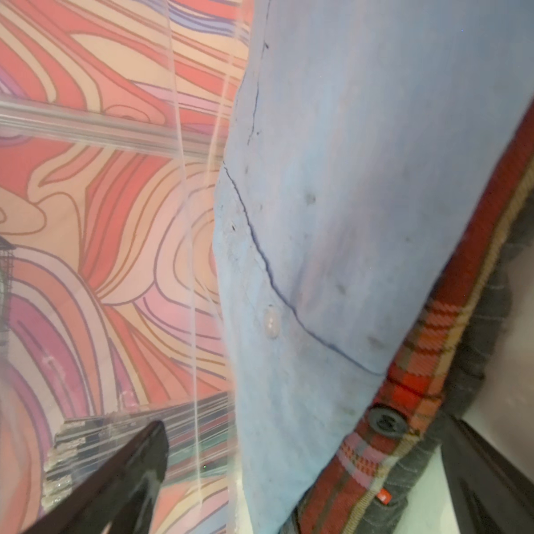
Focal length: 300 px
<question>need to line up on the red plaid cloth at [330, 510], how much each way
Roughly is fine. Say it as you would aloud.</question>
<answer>one centimetre right, then four centimetres down</answer>
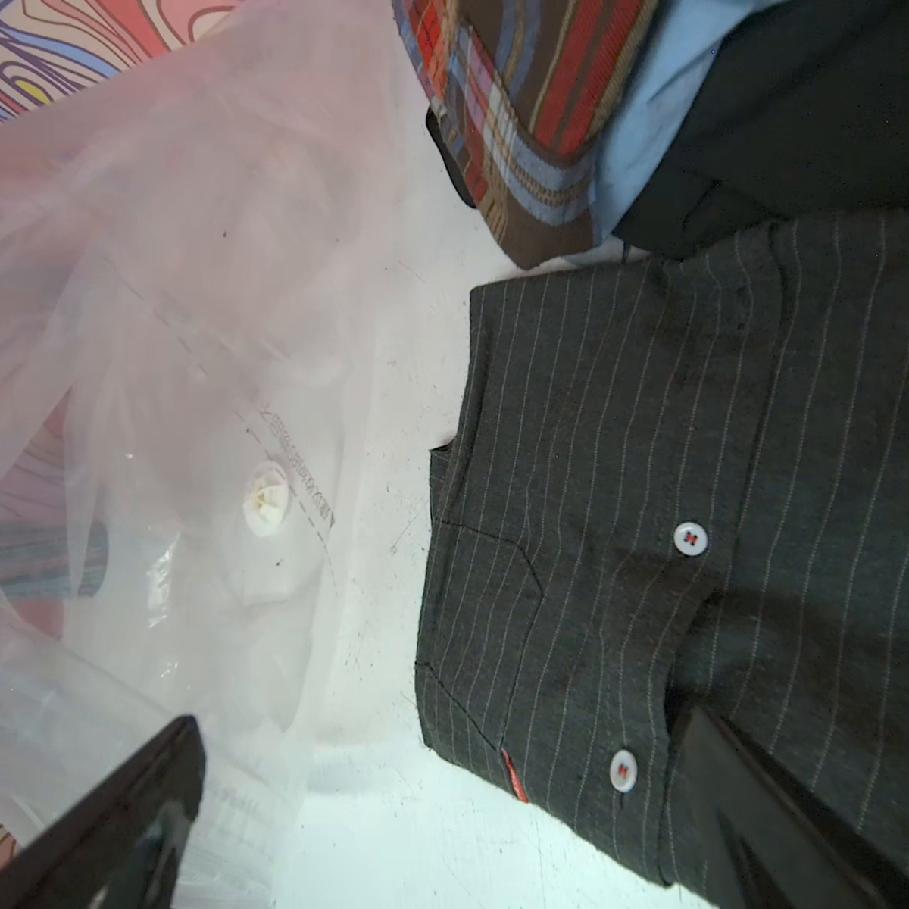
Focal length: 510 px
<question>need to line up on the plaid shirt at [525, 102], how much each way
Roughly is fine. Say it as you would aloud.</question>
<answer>two centimetres right, then eleven centimetres up</answer>
